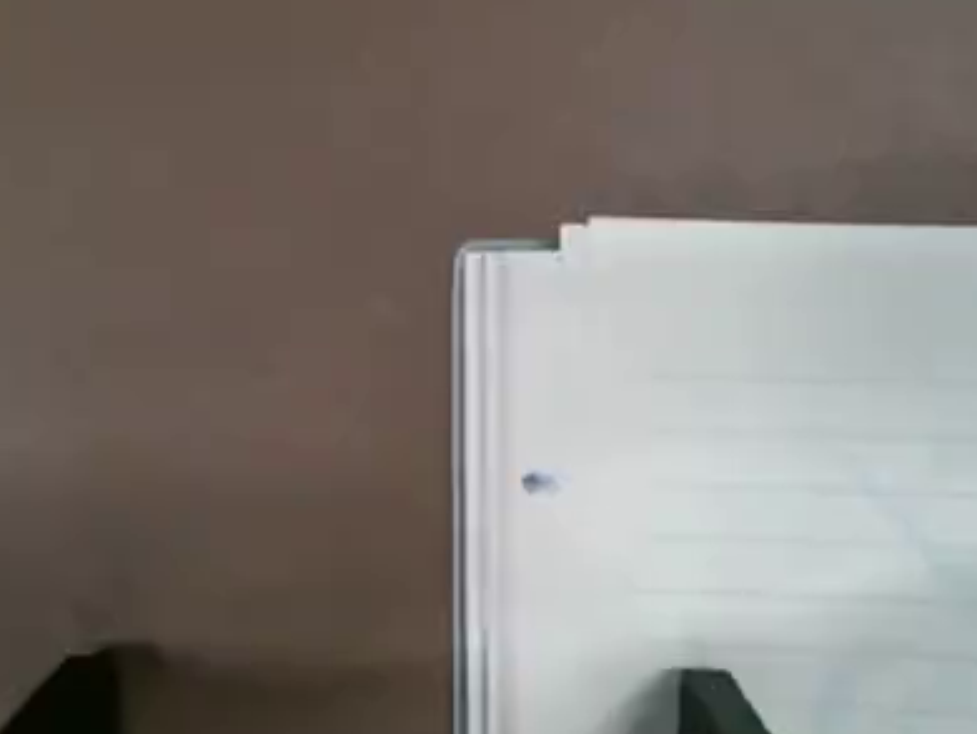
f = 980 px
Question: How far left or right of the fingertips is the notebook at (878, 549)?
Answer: 7.0 cm to the right

